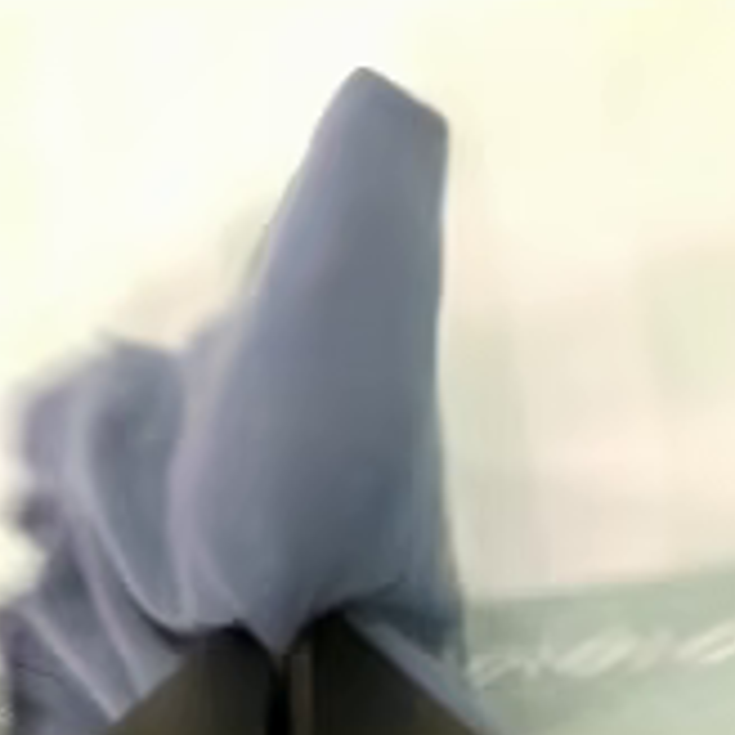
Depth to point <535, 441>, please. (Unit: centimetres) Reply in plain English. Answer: Maybe 29.9cm.
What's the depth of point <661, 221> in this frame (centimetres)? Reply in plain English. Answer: It's roughly 27.7cm from the lens.
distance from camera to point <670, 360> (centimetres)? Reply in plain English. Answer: Depth: 27.4cm.
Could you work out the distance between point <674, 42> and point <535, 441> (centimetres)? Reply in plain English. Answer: Looks like 11.0cm.
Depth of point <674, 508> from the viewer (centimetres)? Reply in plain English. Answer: The camera is 27.3cm from point <674, 508>.
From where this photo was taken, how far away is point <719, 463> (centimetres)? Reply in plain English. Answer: The camera is 26.6cm from point <719, 463>.
